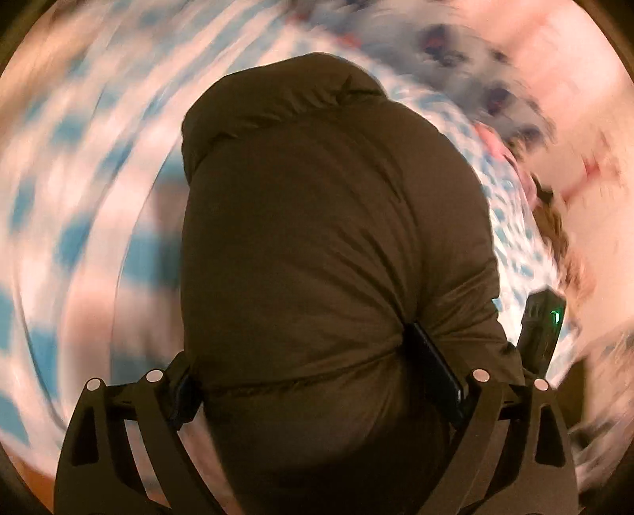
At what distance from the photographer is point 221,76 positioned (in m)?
0.302

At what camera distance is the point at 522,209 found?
779 mm

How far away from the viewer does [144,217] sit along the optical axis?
17.5 centimetres

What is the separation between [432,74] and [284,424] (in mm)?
1179

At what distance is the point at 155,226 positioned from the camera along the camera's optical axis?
0.177 metres

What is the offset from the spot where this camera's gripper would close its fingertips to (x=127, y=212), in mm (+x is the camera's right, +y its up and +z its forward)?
(-169, 76, 38)

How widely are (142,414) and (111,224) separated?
7.29 inches

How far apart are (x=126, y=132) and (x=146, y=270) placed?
174mm

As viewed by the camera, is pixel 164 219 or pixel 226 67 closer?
pixel 164 219

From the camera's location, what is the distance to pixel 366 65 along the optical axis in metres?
0.551

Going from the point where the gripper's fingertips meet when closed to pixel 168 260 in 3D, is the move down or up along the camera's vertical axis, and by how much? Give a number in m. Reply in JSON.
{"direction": "up", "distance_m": 0.034}

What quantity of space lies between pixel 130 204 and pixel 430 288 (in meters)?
0.242

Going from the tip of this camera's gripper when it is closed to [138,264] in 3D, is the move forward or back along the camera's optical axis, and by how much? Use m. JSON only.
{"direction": "forward", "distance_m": 0.026}

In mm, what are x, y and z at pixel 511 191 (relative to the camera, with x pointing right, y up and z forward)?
(851, 290, 776)

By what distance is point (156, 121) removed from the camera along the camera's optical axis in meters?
0.217

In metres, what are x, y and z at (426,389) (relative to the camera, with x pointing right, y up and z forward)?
(0.047, -0.055, 0.084)

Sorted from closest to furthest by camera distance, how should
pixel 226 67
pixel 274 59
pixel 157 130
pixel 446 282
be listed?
pixel 446 282, pixel 157 130, pixel 226 67, pixel 274 59

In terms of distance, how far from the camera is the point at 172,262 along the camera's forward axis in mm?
172

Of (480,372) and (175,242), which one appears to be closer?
(480,372)

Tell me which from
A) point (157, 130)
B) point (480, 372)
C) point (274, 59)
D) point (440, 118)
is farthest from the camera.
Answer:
point (440, 118)

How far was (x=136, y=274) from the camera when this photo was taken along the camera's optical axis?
152 millimetres

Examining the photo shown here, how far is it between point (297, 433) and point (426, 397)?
2.16 inches

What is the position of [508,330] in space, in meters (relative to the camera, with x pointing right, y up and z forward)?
(0.396, -0.147, 0.367)

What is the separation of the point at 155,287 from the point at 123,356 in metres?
0.060

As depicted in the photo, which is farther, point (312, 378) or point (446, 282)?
point (446, 282)

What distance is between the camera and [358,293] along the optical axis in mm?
86

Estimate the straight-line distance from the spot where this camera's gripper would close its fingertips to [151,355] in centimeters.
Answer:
12.1
